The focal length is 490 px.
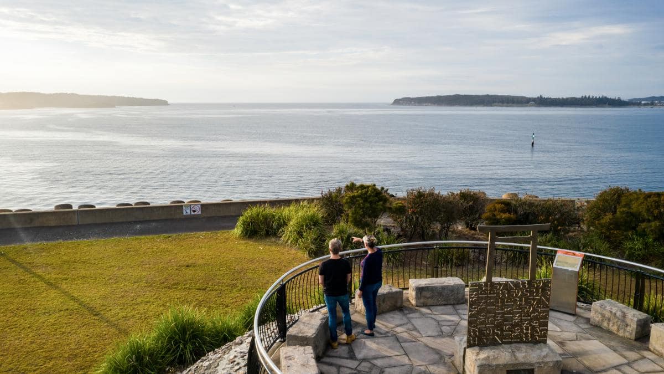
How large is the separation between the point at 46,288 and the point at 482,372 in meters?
10.8

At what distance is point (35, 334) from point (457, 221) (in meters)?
13.9

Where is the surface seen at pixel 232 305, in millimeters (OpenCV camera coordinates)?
(-2314, 2744, 11266)

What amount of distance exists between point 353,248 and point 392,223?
4982 mm

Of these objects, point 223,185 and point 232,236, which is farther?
point 223,185

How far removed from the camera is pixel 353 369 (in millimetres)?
6566

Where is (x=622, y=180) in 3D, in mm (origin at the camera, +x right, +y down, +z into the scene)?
(31971, -671, 53562)

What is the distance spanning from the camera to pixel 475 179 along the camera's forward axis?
52938mm

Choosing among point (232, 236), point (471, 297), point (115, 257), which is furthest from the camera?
point (232, 236)

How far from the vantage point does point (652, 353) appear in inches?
275

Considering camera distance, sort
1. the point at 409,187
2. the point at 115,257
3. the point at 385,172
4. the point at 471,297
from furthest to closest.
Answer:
the point at 385,172 → the point at 409,187 → the point at 115,257 → the point at 471,297

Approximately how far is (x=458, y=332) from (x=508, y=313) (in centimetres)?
149

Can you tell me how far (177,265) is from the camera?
1405cm

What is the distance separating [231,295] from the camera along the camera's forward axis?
39.0 ft

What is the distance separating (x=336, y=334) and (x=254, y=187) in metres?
41.2

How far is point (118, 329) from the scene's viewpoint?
9.98 m

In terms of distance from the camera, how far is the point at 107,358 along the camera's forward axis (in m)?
8.20

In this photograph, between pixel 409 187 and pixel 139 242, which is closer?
pixel 139 242

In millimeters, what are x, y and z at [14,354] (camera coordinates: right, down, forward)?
(-5808, 3063, 8883)

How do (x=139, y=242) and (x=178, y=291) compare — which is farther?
(x=139, y=242)

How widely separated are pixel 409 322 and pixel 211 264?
308 inches

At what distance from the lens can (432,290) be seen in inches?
344

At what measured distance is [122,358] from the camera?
8.11 metres
